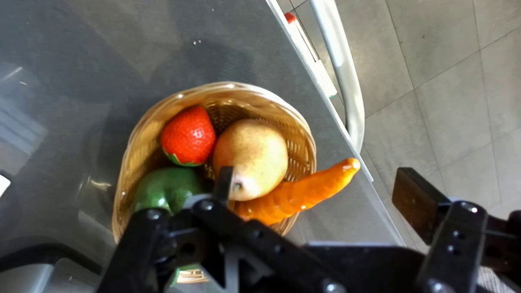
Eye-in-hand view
To swap the places of the carrot and the strawberry located at 189,136, which way in the image must the strawberry located at 189,136 move, left or right? -> right
Tearing strips off a print of this image starting at its top, which of the carrot or the strawberry located at 189,136 is torn away first? -> the strawberry
If this photo were mirrored horizontally, which would appear on the right, the yellowish-brown pear or the green pepper located at 167,189? -> the green pepper
In this photo, which edge of the carrot faces toward the green pepper located at 167,189: left or right? -> left
